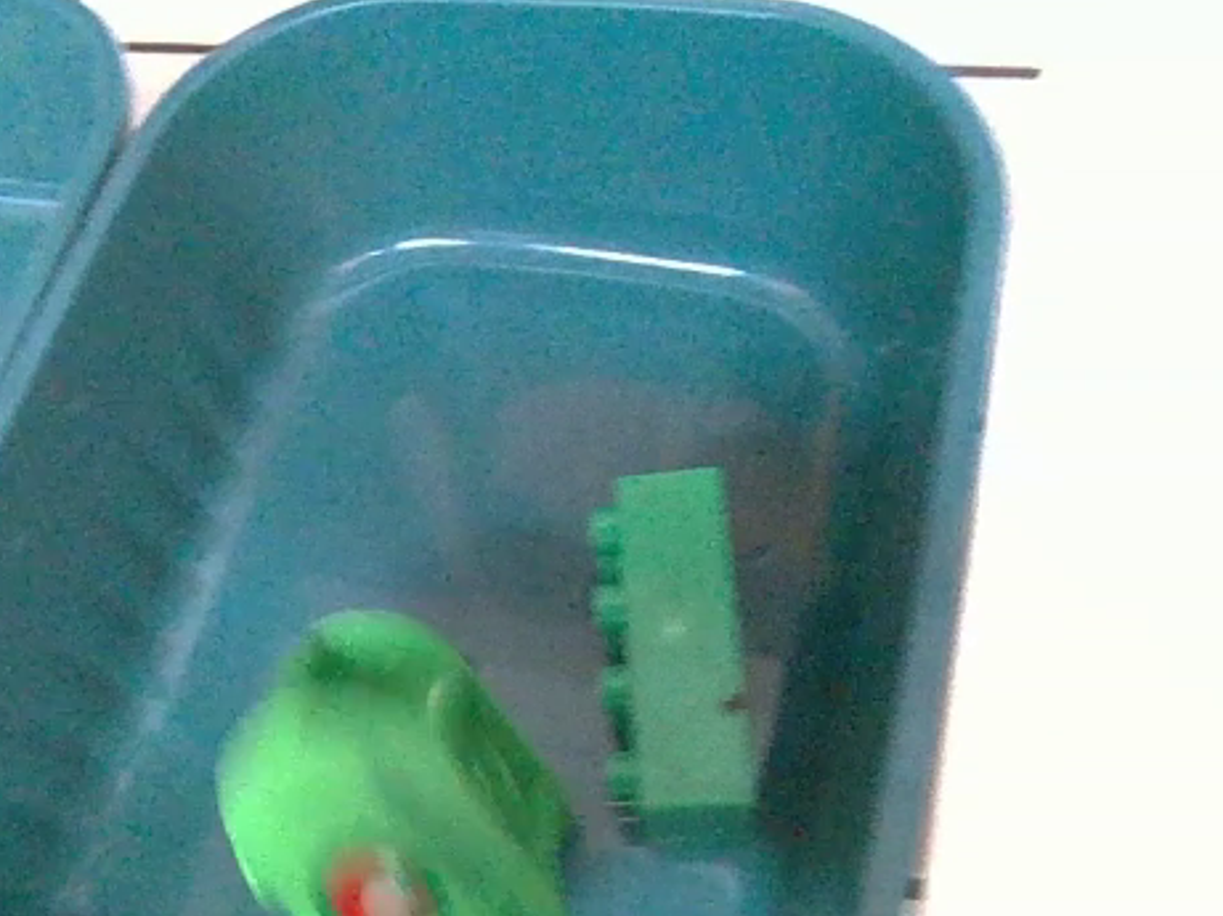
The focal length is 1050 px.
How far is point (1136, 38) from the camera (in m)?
0.25
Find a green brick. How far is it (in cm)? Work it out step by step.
Location: (672, 662)
Opposite edges: (653, 475), (691, 818)
Apparent size = sqrt((691 - 653)**2 + (818 - 475)**2) = 345 px
Physical size ~ 6.3 cm
Distance = focal length * physical size / apparent size = 1050 * 6.3 / 345 = 19.2 cm
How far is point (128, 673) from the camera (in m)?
0.23
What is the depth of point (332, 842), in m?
0.16
